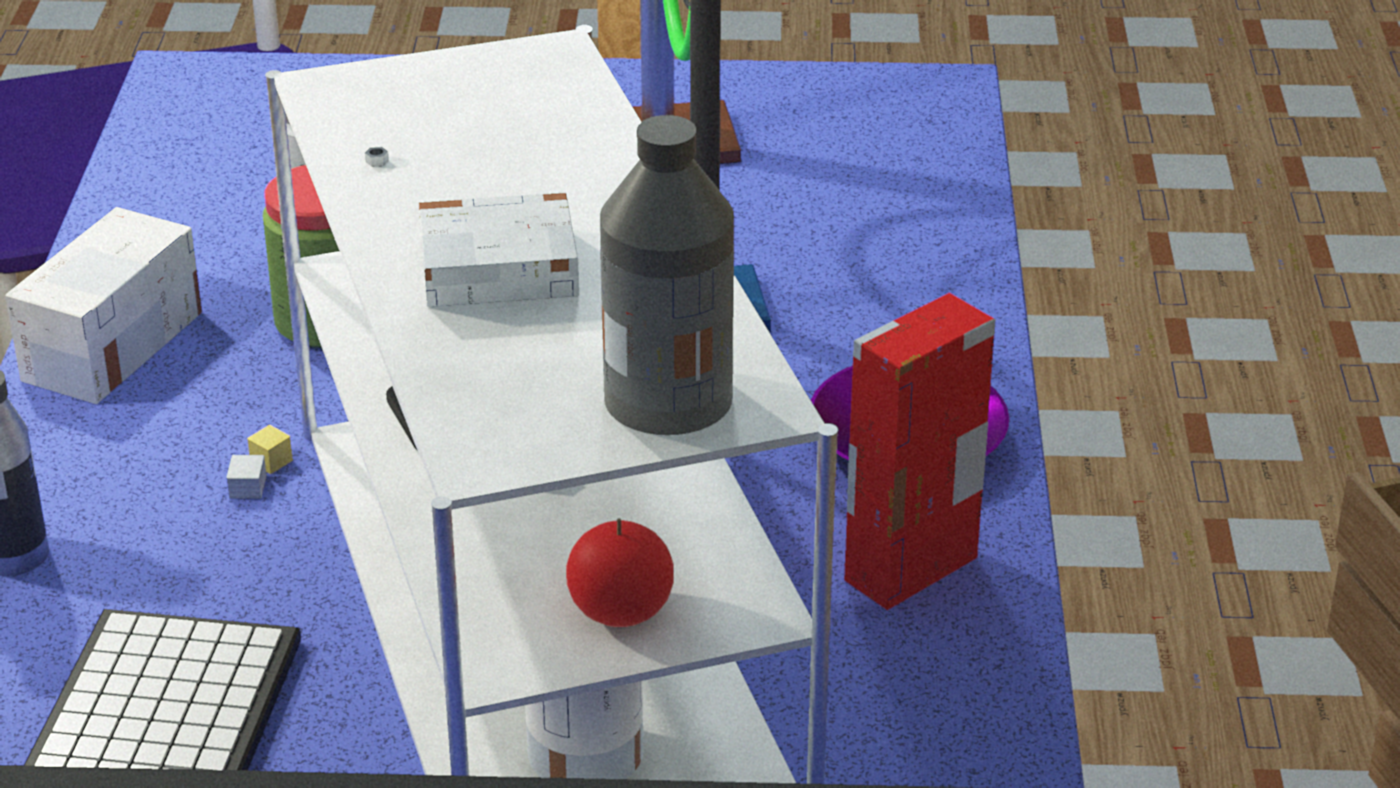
Q1. is the box at [917, 448] more distant from the lens than the bottle at [667, 288]
Answer yes or no.
A1. yes

Q2. Which one is more in the foreground, point [725, 155] or the nut at [376, 156]?
A2. the nut at [376, 156]

Q3. Find the distance between point [137, 316] and the camera.
A3. 194 centimetres

